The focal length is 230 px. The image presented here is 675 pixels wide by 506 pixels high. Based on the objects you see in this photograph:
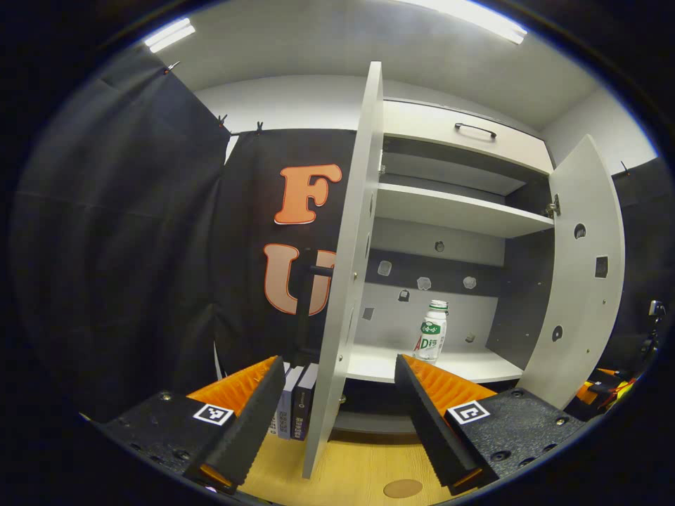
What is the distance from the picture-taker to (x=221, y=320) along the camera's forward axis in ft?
2.872

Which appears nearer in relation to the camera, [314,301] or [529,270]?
[529,270]

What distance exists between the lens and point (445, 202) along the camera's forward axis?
1.516 feet

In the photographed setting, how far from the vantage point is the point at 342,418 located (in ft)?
1.481

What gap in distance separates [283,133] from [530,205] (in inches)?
46.85

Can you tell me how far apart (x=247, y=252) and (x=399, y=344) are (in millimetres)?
745

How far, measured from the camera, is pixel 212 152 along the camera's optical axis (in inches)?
34.65

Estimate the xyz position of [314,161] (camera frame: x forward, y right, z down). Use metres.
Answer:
(0.958, -0.107, -0.482)

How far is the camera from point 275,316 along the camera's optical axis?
0.885 metres

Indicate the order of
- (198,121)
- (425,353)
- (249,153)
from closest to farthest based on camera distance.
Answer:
(425,353)
(198,121)
(249,153)

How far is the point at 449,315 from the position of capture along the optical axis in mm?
657

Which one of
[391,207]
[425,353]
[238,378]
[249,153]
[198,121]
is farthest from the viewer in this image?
[249,153]

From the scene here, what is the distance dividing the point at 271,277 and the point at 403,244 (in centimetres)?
54.9

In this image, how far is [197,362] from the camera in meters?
0.721

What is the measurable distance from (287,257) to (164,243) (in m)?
0.499

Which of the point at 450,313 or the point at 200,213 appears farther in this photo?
the point at 200,213

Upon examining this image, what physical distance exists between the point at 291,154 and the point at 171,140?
0.586 m

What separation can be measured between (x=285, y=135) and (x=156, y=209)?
31.07 inches

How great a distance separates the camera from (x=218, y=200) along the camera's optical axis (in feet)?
3.104

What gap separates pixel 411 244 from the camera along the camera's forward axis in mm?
691

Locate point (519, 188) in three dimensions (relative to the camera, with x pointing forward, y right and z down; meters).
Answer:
(0.526, 0.595, -0.243)

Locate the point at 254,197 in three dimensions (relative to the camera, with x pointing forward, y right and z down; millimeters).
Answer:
(970, -385, -292)
